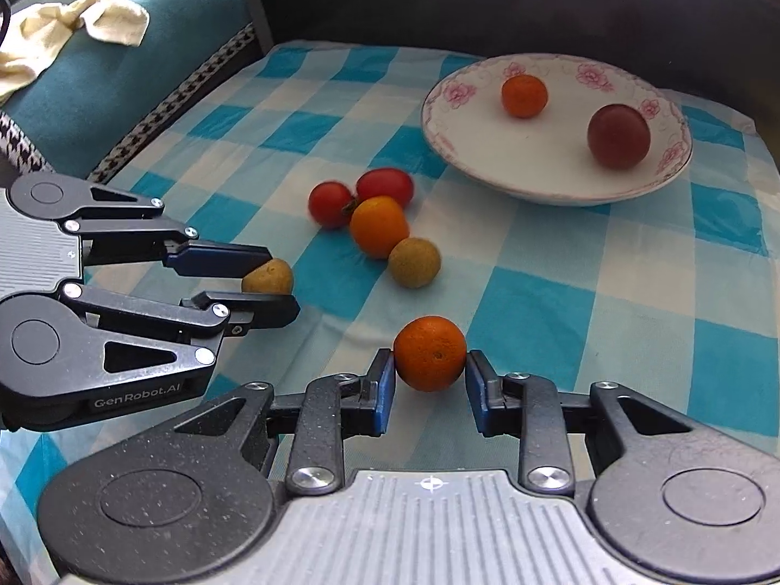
The estimated width of the small yellow-brown fruit located at <415, 259> is 2.6 cm.
The depth of the small yellow-brown fruit located at <415, 259> is 19.6 cm.
When the small orange fruit located at <430, 348> and the white flowered plate located at <539, 159> are compared by camera distance, the farther is the white flowered plate.
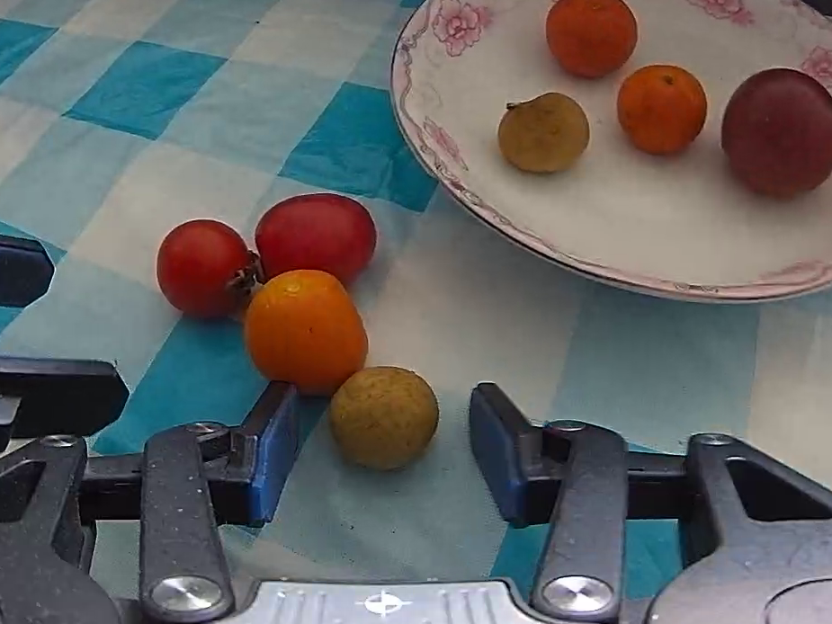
The depth of the small yellow-brown fruit located at <386, 408> is 15.0 cm.
When the small orange fruit located at <306, 334> and the white flowered plate located at <626, 217> are compared by camera distance, the farther is the white flowered plate.
